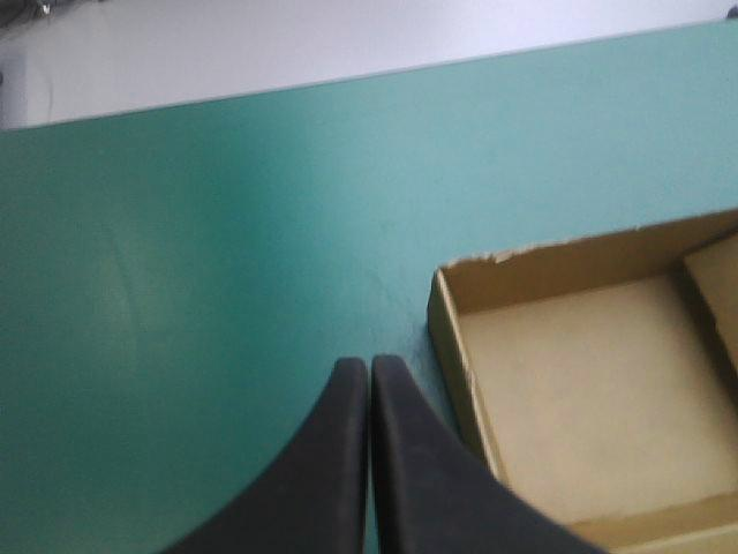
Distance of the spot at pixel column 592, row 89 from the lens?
0.564 meters
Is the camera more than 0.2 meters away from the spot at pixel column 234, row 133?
Yes
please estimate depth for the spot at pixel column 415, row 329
0.474 meters
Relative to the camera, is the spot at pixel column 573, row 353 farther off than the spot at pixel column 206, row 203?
No
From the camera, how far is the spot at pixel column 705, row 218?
0.385 meters
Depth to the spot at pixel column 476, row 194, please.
0.522 meters
